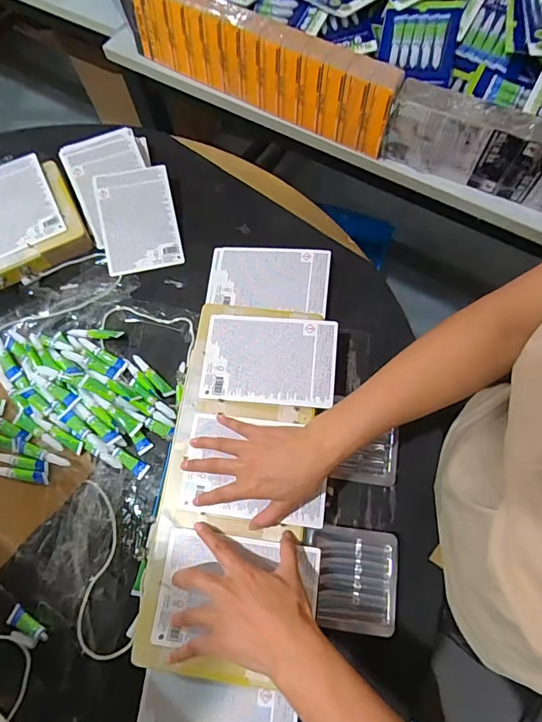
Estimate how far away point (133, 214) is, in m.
0.669
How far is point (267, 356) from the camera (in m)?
0.552
